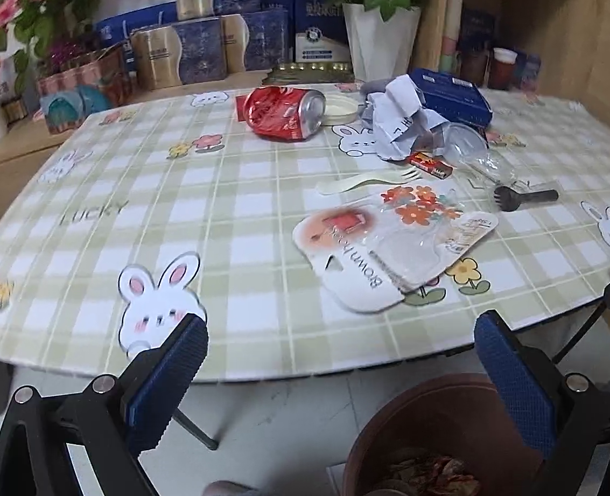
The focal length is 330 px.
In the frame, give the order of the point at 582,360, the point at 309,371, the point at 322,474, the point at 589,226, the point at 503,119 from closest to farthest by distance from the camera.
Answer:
the point at 309,371 < the point at 589,226 < the point at 503,119 < the point at 322,474 < the point at 582,360

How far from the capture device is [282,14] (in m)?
0.67

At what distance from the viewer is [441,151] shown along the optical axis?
35.0 cm

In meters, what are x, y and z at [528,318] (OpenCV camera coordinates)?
(0.165, 0.057, 0.203)

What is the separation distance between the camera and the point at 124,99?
68.8cm

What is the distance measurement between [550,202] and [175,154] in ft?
1.52

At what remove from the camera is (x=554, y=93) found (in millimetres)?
653

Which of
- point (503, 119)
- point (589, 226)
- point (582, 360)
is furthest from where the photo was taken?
point (582, 360)

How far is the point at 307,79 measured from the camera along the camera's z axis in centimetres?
68.9

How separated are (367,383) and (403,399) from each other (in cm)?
37.2

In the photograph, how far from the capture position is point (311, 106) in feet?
1.24

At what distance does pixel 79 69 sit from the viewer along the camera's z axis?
1.702 feet

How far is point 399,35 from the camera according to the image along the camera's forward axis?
569mm

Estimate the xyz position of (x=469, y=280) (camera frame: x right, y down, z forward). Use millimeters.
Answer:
(127, 28, 235)

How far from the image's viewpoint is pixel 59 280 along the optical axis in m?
0.24

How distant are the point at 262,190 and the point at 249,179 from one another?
27 millimetres

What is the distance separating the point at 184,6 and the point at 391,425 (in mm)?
928

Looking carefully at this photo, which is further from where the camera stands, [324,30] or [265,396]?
[324,30]

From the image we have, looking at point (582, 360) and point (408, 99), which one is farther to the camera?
point (582, 360)

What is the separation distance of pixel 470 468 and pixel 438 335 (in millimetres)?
399

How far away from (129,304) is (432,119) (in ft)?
1.13

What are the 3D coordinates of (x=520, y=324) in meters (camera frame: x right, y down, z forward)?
(0.155, 0.060, 0.201)

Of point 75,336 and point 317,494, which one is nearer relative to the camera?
point 75,336
